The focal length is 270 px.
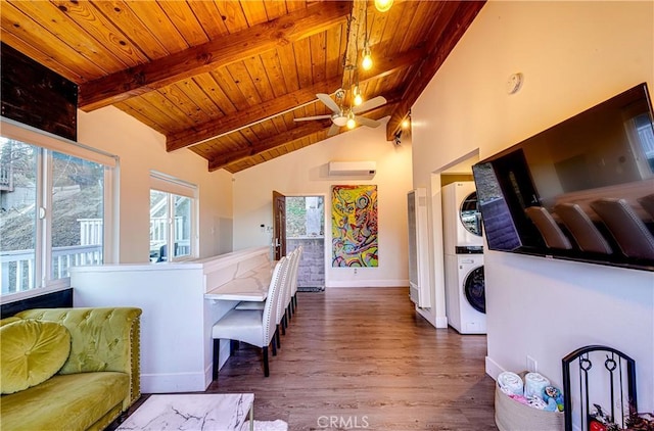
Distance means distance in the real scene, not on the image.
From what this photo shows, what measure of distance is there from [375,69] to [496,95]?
1.85 m

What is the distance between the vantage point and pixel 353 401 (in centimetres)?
202

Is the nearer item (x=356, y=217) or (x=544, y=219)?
(x=544, y=219)

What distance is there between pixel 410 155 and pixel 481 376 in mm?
4516

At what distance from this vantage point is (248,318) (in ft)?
8.23

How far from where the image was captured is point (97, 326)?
1.75 m

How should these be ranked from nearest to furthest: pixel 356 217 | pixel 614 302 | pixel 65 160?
pixel 614 302 → pixel 65 160 → pixel 356 217

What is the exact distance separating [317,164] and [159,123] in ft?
10.6

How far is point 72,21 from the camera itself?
1.77m

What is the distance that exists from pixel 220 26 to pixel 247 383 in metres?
2.93

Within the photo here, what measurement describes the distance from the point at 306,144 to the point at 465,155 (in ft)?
12.9

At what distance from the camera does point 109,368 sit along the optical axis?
1.70m

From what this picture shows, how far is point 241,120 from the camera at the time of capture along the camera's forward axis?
144 inches

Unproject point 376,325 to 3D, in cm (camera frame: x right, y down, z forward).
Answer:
(65, 143, 357)

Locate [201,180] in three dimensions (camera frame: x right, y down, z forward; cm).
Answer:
(-216, -61, 471)

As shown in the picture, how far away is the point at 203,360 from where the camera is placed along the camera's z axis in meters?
2.22

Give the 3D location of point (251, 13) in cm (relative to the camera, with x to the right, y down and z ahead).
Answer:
(-60, -162, 220)

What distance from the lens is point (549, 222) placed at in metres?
1.50

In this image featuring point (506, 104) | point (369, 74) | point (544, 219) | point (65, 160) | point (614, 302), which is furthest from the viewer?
point (369, 74)

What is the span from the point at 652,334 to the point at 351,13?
271 centimetres

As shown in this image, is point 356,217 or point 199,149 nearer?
point 199,149

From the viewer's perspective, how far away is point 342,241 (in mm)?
5863

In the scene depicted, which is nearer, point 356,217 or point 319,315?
point 319,315
